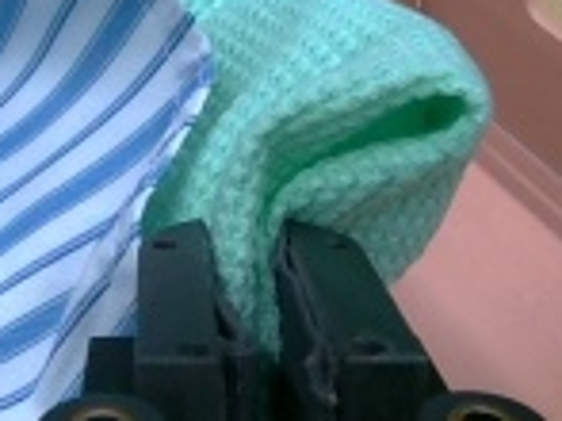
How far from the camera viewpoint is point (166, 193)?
108mm

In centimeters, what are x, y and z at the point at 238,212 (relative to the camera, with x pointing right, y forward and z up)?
(-0.5, 9.9, 0.0)

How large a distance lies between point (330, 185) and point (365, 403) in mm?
35

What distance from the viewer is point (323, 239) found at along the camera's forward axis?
0.323 ft

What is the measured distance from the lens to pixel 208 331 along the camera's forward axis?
3.06 inches

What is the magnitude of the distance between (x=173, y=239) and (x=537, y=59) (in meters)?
0.25

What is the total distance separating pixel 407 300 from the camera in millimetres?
292

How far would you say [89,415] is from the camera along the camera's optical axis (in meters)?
0.07

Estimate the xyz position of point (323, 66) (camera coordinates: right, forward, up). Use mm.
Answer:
(5, 100, 17)

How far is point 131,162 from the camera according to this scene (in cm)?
11.7

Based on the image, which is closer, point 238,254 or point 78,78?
point 238,254

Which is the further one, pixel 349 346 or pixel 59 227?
pixel 59 227

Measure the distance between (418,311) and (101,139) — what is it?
0.19 meters

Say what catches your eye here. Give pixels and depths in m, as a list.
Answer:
- green cloth (323,63): 0.101 m

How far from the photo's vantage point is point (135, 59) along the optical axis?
0.12 m

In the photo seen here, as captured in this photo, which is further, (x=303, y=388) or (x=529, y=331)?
(x=529, y=331)

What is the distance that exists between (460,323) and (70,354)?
0.20 meters

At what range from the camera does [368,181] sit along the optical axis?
0.341 feet
